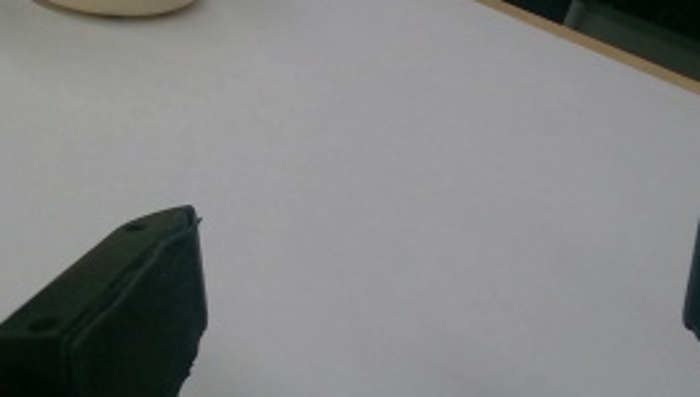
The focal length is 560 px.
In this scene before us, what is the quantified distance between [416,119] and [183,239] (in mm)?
211

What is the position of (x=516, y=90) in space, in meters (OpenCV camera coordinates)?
(0.102, -0.066, 0.333)

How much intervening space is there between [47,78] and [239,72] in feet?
0.276

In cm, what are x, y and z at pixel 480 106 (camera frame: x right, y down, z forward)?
(7.4, -5.2, 30.9)

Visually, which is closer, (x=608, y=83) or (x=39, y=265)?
(x=39, y=265)

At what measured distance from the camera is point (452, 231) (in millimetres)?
220

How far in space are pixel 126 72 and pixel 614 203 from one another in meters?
0.238

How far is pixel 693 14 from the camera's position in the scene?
1496 millimetres

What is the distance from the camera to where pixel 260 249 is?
194 mm

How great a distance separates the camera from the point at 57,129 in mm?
225

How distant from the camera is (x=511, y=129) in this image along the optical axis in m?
0.294

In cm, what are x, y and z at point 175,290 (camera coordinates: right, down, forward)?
(-2.5, 1.3, 8.3)

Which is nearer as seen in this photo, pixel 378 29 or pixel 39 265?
pixel 39 265

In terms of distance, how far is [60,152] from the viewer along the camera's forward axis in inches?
8.47

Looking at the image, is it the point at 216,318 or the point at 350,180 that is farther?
the point at 350,180

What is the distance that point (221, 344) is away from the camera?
16.3 cm

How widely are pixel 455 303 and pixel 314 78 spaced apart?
0.156 meters

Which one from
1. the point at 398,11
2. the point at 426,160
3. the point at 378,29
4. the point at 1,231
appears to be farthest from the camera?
the point at 398,11

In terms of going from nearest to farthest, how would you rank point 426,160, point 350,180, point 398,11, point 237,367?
point 237,367, point 350,180, point 426,160, point 398,11

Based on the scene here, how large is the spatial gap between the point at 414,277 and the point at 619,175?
0.483 feet

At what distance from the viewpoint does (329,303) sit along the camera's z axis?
18.2 centimetres

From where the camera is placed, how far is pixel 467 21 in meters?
0.412

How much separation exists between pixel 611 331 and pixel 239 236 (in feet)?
0.447
